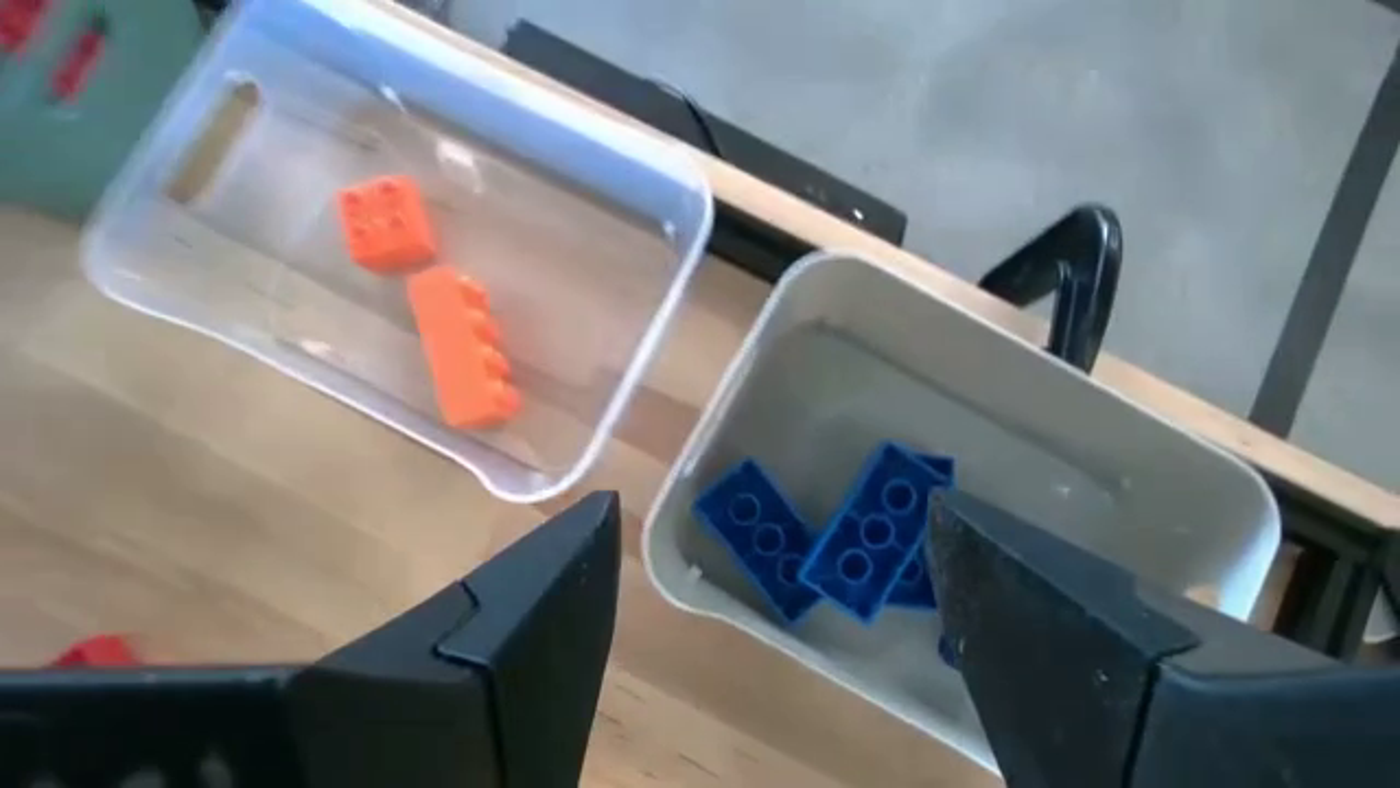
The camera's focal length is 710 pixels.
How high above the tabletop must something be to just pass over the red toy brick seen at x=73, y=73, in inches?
2.6
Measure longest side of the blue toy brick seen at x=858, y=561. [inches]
2.5
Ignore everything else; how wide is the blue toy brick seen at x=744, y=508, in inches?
1.2
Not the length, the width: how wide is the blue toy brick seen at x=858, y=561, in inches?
1.2
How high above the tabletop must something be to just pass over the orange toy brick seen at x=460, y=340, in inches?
1.5
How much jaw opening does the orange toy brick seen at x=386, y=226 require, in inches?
1.4
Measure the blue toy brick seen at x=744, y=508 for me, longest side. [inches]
2.5
